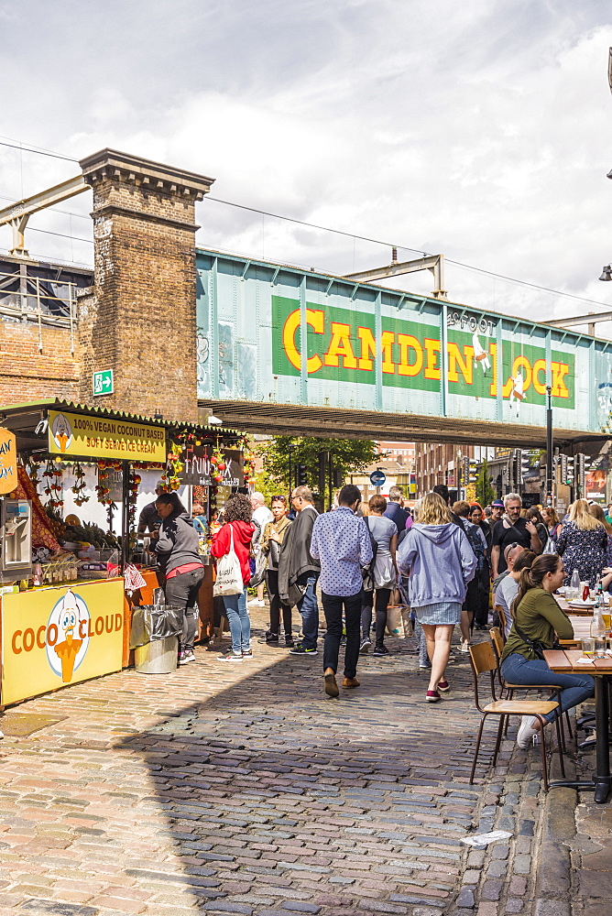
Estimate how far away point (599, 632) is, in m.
6.309
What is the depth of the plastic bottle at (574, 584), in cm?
931.2
